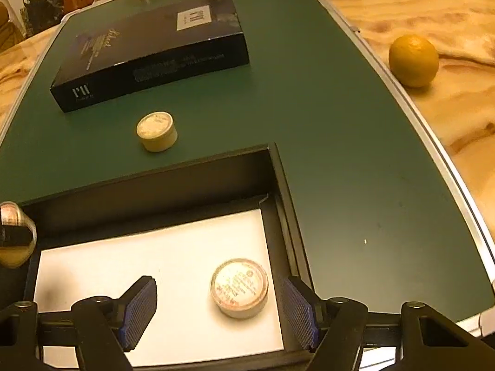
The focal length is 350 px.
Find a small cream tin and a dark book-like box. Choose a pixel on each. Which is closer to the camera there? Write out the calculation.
Small cream tin: at (156, 132), depth ≈ 34.4 cm
Dark book-like box: at (153, 50), depth ≈ 40.1 cm
Compare the depths: 34.4 < 40.1
Closer to the camera: small cream tin
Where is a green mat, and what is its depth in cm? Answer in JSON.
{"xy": [362, 160], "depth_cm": 29.9}
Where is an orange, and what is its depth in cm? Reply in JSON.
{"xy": [413, 60], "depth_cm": 31.9}
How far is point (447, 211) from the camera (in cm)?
25.0
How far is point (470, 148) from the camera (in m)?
0.292
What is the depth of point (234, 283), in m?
0.231
